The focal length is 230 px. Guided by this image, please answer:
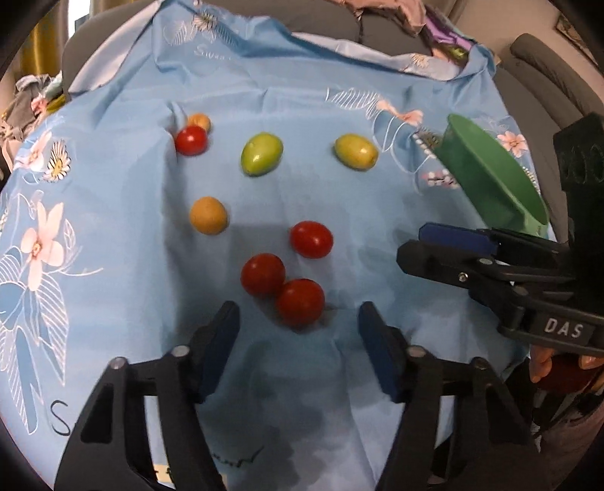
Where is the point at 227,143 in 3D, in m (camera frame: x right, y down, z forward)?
(-0.076, -0.103, 0.206)

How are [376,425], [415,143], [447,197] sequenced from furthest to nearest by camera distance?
[415,143]
[447,197]
[376,425]

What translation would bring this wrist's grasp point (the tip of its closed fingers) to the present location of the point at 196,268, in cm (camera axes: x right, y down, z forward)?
(-6.7, -2.1, 0.5)

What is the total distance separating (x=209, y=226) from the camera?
0.147m

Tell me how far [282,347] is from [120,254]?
0.131 meters

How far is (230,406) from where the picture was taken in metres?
0.097

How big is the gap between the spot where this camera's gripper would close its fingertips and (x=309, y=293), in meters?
0.009

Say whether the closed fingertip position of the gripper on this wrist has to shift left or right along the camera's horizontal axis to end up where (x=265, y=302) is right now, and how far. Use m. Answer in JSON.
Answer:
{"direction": "left", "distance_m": 0.023}

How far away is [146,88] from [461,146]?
1.435ft

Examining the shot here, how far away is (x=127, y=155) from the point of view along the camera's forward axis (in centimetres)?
15.4

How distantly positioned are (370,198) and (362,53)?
1.609 ft

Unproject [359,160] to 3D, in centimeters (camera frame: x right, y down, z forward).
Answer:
(5.5, -8.3, 20.9)

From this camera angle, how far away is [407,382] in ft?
0.206

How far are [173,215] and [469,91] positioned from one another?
0.864 meters

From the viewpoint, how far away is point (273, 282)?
13.2 cm

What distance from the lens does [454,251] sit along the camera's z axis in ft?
0.318

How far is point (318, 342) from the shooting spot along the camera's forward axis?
0.421 ft

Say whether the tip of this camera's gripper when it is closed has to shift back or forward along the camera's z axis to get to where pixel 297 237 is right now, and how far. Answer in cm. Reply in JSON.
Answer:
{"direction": "forward", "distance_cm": 2.4}

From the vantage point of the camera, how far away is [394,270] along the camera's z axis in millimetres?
173

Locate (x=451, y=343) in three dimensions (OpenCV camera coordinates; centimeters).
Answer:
(11.8, 7.7, 14.5)

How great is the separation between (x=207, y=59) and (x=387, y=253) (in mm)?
471

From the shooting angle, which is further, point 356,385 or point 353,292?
point 353,292

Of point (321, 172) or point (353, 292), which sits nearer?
point (353, 292)

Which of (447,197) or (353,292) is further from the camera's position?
(447,197)

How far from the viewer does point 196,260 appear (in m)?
0.140

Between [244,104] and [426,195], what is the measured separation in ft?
0.746

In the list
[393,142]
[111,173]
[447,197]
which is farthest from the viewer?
[393,142]
